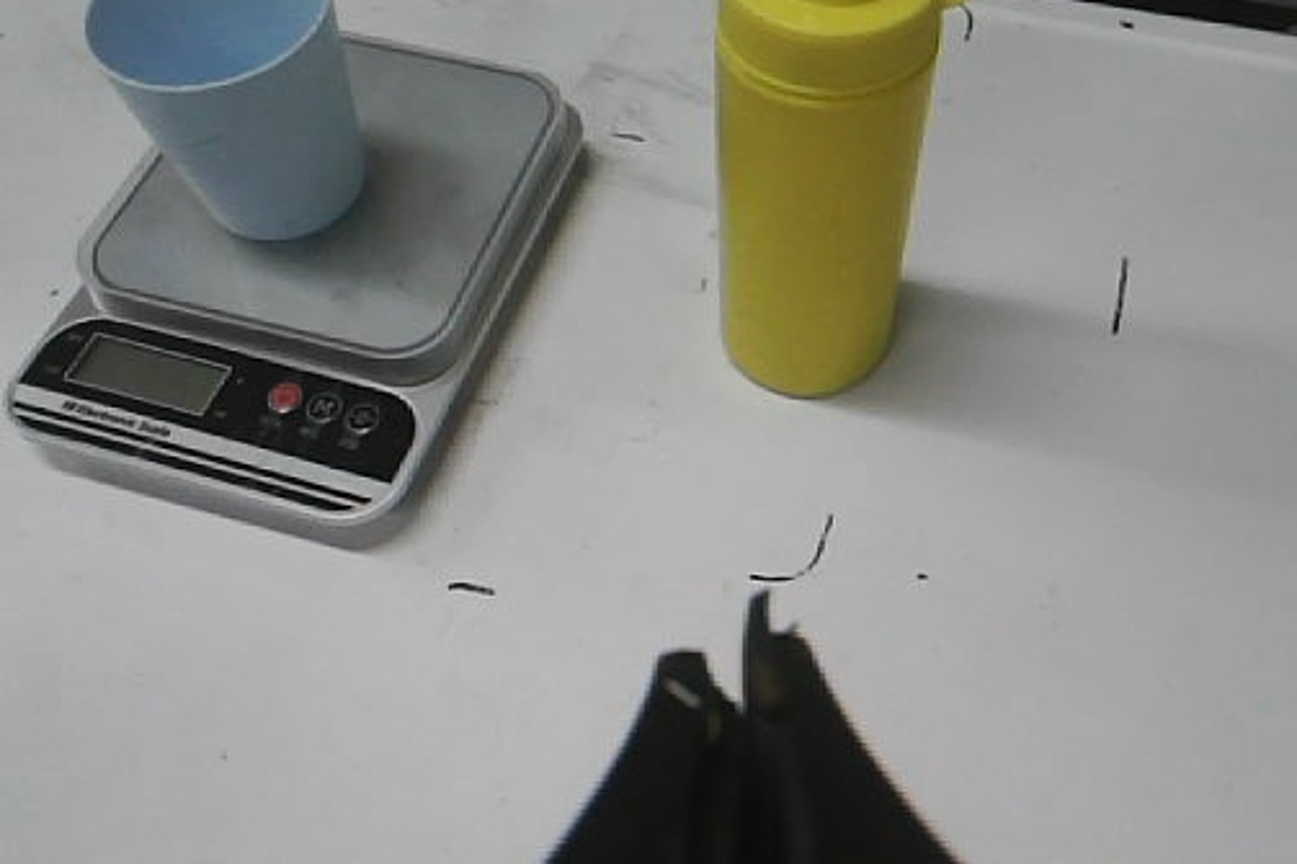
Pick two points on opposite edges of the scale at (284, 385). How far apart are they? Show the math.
Actual span ~ 15.0 cm
Edge pixels: (128, 184), (481, 360)
Span in the image = sqrt((481 - 128)**2 + (360 - 184)**2) = 394 px
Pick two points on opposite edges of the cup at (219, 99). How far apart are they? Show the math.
Actual span ~ 7.0 cm
Edge pixels: (158, 146), (333, 14)
Span in the image = sqrt((333 - 158)**2 + (146 - 14)**2) = 219 px
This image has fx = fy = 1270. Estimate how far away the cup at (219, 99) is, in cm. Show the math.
Distance from the camera = focal length * actual span / span in the image = 1270 * 7.0 / 219 = 40.6 cm
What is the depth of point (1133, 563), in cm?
42.0
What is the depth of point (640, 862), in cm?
7.8
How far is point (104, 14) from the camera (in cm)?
40.0
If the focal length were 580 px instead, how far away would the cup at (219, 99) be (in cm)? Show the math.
Distance from the camera = focal length * actual span / span in the image = 580 * 7.0 / 219 = 18.5 cm
